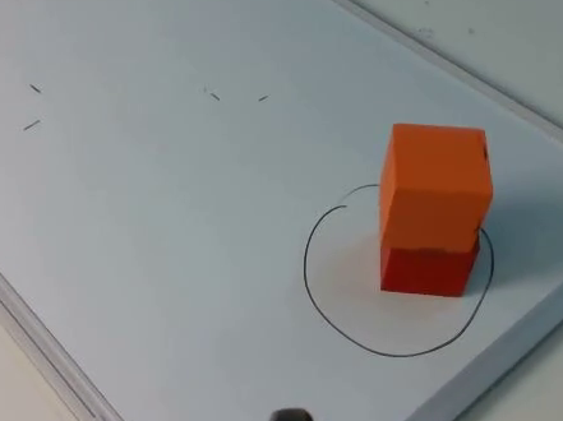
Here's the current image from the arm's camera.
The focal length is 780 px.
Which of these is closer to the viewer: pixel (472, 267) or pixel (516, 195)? Pixel (472, 267)
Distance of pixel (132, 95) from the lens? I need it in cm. 59.8 cm
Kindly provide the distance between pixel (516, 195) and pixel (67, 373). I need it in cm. 31.4 cm
